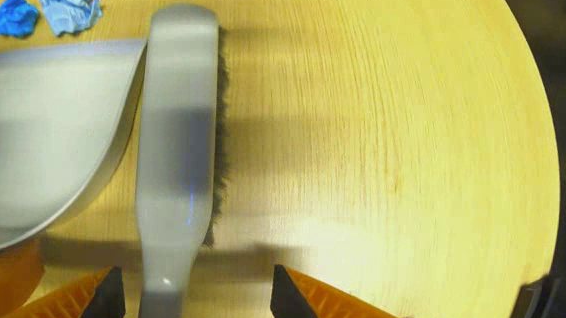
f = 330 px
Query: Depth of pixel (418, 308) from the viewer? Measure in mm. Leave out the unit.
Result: 218
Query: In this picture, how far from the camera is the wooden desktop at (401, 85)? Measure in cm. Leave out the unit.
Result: 24.2
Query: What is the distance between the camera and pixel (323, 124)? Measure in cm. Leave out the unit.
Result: 22.5
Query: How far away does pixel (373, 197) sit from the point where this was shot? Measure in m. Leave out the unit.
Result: 0.223
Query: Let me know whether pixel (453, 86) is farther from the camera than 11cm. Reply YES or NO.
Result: YES
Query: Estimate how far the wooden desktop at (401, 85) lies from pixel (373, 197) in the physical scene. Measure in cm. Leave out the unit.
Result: 9.9
